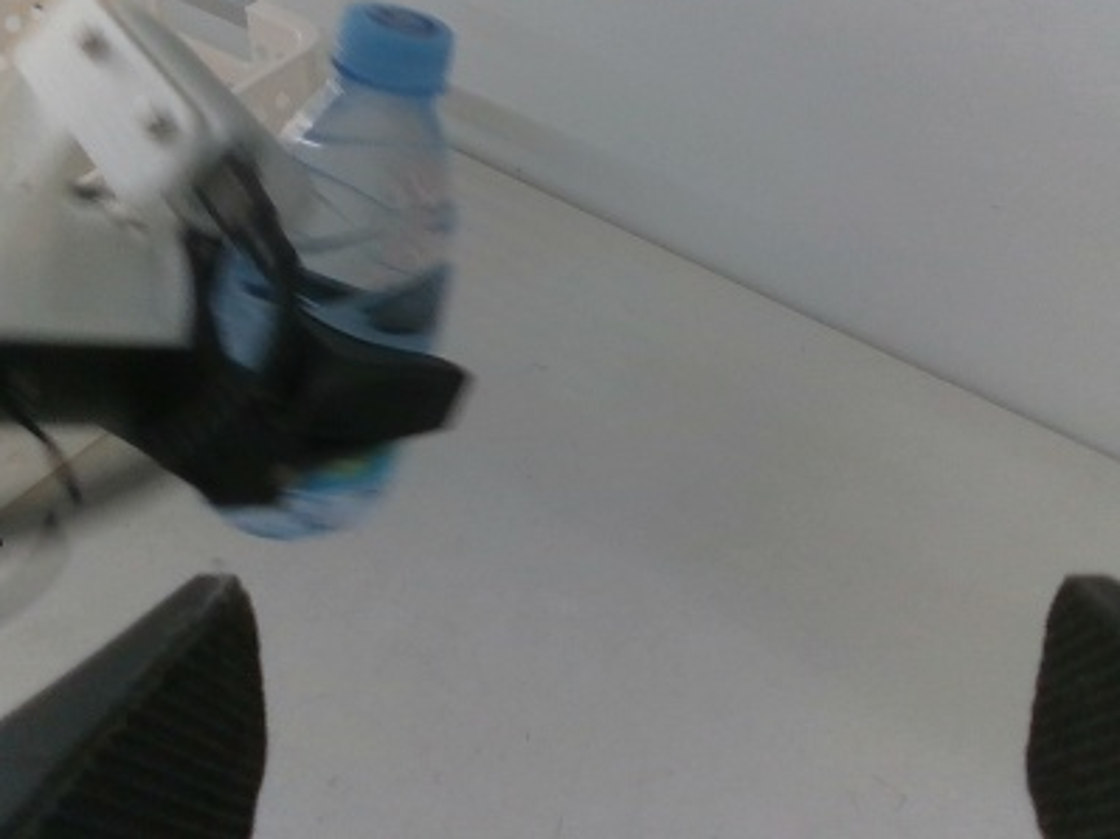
The image puts the round blue cap at a depth of 34.3 cm.
The round blue cap has a width of 3.0 cm.
